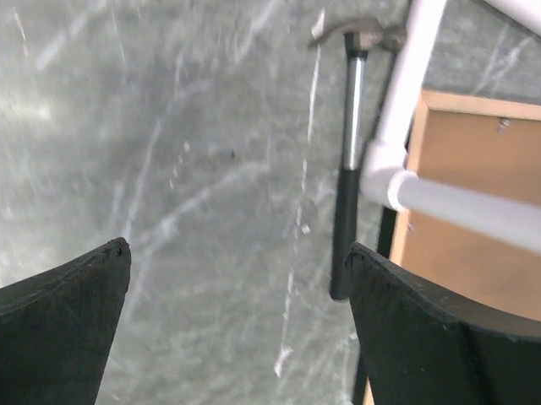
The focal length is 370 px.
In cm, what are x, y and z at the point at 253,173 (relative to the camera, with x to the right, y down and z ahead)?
(-1.4, -2.3, 28.8)

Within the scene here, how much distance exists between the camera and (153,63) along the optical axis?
0.24 meters

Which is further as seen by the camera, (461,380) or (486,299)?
(486,299)

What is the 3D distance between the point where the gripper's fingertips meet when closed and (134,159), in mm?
136

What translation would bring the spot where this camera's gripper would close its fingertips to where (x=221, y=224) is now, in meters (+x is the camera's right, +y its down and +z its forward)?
(-0.026, -0.001, 0.139)

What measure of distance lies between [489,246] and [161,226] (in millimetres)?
372

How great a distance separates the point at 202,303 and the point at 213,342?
0.04 metres

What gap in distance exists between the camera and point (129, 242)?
0.852 feet

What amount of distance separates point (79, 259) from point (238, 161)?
0.584 feet

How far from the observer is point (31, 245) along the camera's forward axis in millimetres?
232

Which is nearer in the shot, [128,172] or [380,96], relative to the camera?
[128,172]

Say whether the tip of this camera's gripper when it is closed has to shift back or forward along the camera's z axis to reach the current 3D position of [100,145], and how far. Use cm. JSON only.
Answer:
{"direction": "forward", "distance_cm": 8.7}

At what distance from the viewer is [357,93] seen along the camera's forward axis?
0.30 metres

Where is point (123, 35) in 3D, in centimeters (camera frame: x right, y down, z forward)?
(-9.3, -10.6, 22.6)

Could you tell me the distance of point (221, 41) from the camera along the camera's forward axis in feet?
0.83

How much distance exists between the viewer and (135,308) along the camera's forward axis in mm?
274

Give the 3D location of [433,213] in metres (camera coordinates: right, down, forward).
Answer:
(0.116, 0.008, 0.267)

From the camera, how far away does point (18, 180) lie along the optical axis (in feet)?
0.72

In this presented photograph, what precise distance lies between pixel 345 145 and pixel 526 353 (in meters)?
0.28

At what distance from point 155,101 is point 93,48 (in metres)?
0.05

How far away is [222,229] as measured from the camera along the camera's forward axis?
289 mm

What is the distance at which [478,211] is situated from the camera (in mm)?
235

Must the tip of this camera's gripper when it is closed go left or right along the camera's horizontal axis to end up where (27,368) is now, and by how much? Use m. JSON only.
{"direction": "left", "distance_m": 0.041}

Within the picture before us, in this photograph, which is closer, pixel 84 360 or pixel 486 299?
pixel 84 360

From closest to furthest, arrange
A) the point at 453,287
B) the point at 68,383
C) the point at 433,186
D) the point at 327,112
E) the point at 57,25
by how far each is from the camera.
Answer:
1. the point at 68,383
2. the point at 57,25
3. the point at 433,186
4. the point at 327,112
5. the point at 453,287

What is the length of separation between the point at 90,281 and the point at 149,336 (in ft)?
0.65

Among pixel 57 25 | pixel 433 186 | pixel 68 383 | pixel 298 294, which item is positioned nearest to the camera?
pixel 68 383
